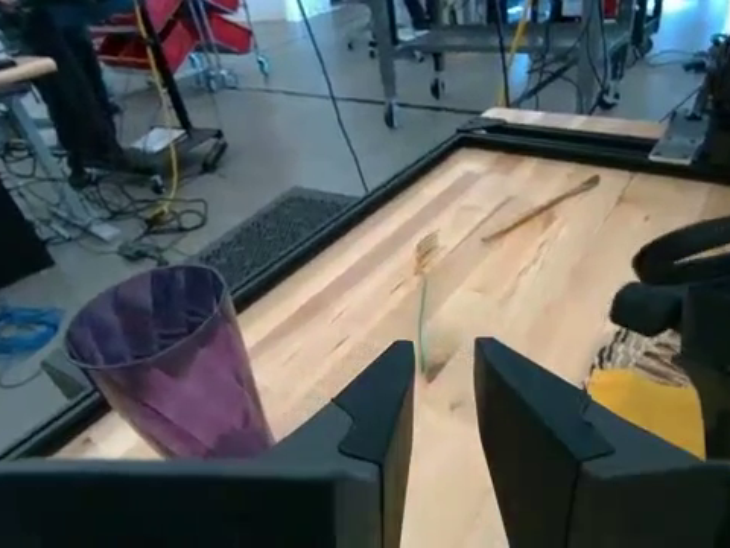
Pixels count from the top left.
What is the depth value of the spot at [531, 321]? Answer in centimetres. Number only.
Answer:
44.3
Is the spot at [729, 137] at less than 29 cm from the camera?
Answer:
no
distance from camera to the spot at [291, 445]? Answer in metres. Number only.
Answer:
0.063
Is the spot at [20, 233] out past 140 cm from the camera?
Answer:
yes
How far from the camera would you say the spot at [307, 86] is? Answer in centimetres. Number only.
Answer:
418.5
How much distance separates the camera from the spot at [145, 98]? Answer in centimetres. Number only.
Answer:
399.3
